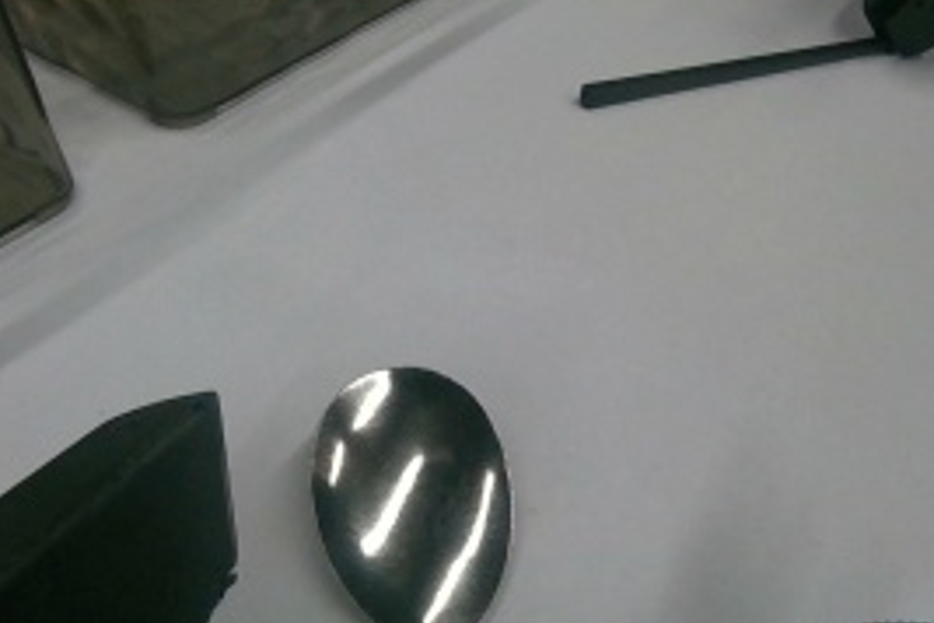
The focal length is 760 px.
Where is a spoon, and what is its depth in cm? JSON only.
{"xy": [411, 498], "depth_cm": 13.4}
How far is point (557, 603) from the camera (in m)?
0.14
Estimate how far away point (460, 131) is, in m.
0.23
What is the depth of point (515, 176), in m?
0.21
